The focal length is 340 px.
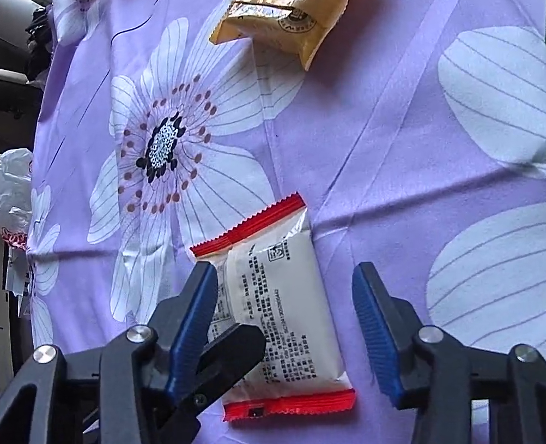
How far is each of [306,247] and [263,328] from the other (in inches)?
1.56

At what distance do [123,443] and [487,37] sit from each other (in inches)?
7.26

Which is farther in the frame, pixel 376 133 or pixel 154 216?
pixel 154 216

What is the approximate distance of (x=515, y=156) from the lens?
100 mm

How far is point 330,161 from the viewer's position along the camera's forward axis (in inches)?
5.86

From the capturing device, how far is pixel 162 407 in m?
0.072

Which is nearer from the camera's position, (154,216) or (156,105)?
(154,216)

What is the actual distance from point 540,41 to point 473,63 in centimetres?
3.7

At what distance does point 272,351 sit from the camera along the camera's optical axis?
0.447 feet

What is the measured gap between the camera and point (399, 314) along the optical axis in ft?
0.288

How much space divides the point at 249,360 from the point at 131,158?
17.9 cm

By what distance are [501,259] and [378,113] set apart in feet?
0.268

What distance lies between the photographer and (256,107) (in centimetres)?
18.2

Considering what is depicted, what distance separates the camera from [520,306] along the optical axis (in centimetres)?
9.1

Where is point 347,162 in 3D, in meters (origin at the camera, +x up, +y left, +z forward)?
(0.026, -0.033, 0.144)

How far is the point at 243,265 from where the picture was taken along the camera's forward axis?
0.493ft

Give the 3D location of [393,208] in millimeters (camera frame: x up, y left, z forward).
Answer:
(5, -48, 128)

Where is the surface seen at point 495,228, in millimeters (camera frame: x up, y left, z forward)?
(-4, -80, 102)

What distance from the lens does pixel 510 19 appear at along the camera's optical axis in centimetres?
10.3

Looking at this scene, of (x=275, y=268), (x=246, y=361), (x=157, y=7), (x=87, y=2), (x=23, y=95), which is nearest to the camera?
(x=246, y=361)

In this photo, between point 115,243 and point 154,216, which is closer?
point 154,216

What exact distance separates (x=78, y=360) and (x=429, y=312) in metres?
0.116

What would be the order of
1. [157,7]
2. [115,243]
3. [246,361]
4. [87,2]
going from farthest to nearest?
[87,2] > [157,7] > [115,243] > [246,361]
